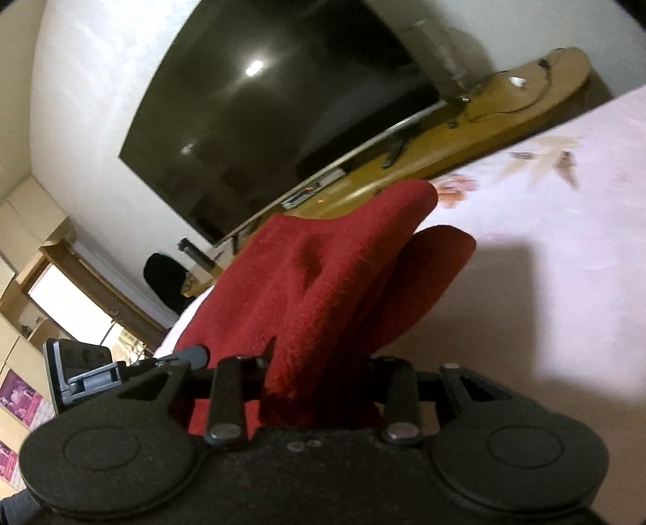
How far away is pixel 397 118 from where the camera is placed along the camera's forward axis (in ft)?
2.380

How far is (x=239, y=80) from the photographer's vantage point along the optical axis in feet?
2.460

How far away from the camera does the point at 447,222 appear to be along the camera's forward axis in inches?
12.19

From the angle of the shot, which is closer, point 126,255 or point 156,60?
point 156,60

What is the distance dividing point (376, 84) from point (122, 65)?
1283 mm

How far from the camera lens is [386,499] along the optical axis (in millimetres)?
38

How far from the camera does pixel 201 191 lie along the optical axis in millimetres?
1146

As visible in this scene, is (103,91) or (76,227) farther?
(76,227)

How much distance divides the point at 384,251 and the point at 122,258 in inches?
110.98

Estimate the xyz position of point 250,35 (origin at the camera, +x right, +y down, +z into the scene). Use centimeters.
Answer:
(-18.2, -66.3, 62.9)

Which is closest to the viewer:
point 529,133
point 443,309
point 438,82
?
point 443,309

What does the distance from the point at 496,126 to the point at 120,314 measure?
3110mm

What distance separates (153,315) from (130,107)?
225.7 cm

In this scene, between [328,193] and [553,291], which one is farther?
[328,193]

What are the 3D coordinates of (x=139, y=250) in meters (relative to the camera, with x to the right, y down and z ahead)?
(-1.416, -0.188, 2.124)

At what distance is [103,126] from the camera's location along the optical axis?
128.5 cm

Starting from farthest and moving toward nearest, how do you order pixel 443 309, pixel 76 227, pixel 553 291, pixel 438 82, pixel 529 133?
pixel 76 227 → pixel 438 82 → pixel 529 133 → pixel 443 309 → pixel 553 291

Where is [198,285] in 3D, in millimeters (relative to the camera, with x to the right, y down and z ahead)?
(-572, 56, 1400)

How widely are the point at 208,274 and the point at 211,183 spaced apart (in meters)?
0.458

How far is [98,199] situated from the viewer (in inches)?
70.71

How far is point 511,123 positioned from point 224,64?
791 millimetres

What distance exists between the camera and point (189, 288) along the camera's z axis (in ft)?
4.895

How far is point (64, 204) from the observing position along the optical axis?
200.7 cm
